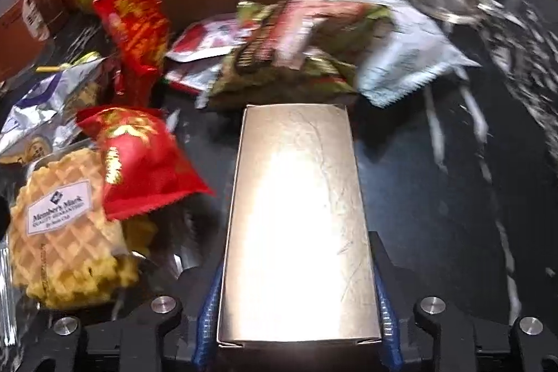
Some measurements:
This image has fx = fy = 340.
Question: Say which is more distant from the camera: the red packet at pixel (150, 174) or the cardboard box at pixel (297, 274).
Answer: the red packet

Question: Width of the cardboard box at pixel (297, 274) please.
Answer: 42 millimeters

